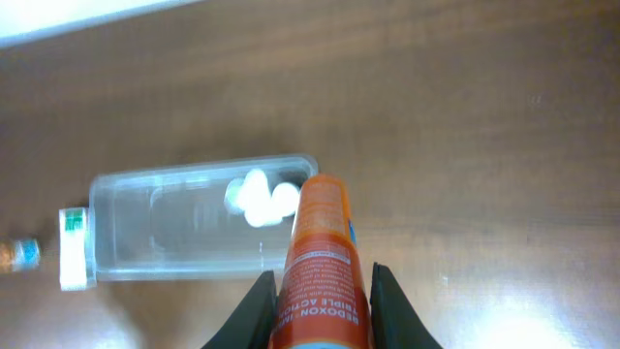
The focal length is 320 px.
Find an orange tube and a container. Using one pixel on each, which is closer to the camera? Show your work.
Orange tube: at (322, 321), depth ~ 6.7 cm
Container: at (165, 233), depth ~ 51.2 cm
Comparison: 6.7 < 51.2
Closer: orange tube
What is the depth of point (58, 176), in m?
0.569
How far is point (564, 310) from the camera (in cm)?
38.7
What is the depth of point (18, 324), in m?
0.557
